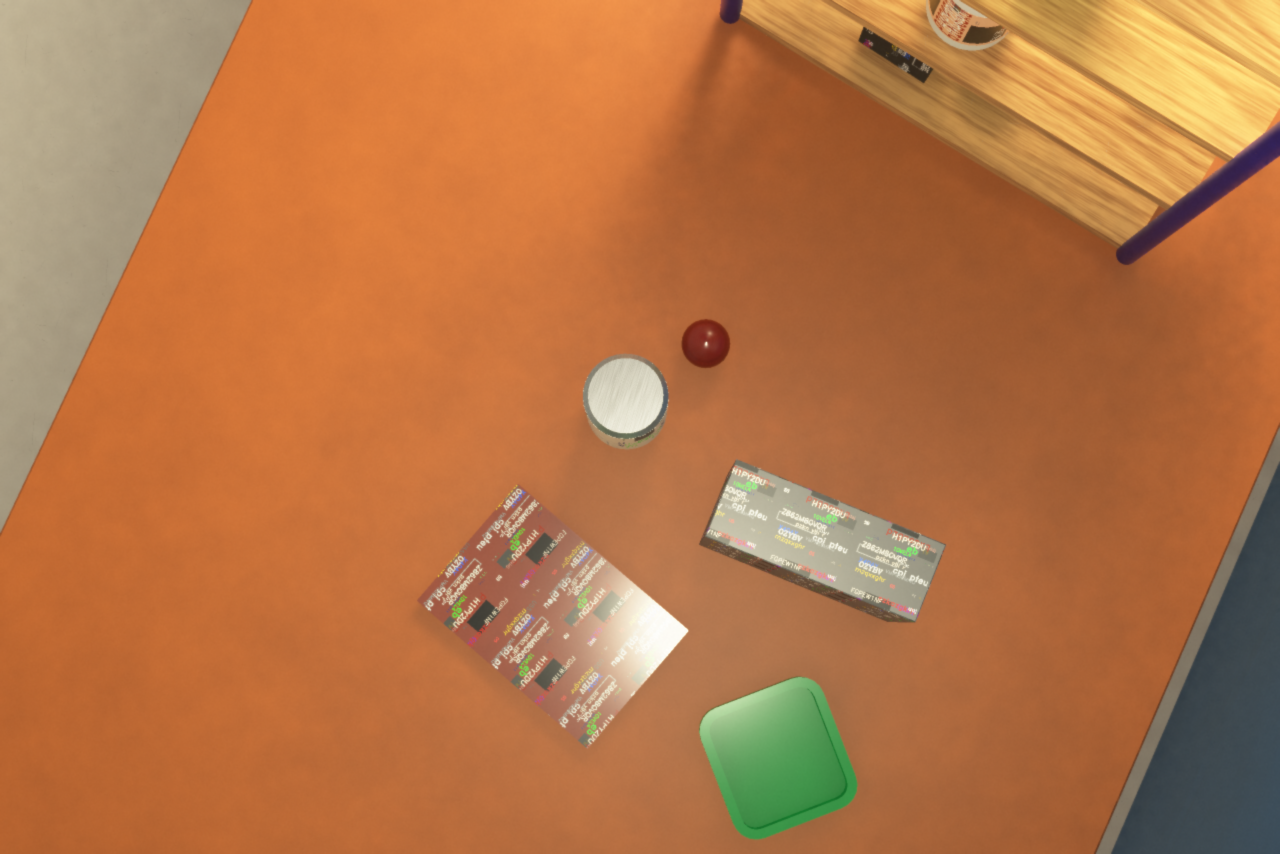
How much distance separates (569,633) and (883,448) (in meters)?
0.298

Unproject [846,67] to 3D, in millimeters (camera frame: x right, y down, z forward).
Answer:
(170, -295, 1967)

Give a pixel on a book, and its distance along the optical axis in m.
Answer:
[552, 615], 1.938 m

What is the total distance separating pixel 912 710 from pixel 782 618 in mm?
129

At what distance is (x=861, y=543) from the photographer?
1.755 meters

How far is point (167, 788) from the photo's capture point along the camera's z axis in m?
1.938

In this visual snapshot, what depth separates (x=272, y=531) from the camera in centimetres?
195.5

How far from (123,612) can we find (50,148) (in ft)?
2.920

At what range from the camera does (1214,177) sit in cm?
163.2

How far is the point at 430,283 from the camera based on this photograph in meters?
1.971

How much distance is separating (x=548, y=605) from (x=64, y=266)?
97.3cm

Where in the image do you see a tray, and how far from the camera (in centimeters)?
[778, 757], 193.6 centimeters

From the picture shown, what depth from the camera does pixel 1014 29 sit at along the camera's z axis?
5.248 ft

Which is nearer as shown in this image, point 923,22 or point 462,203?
point 923,22

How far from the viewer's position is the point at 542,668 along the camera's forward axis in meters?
1.935

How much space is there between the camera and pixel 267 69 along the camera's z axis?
198.5cm

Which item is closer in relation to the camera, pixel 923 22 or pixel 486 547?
pixel 923 22

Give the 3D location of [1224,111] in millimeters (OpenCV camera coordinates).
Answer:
(387, -209, 1586)
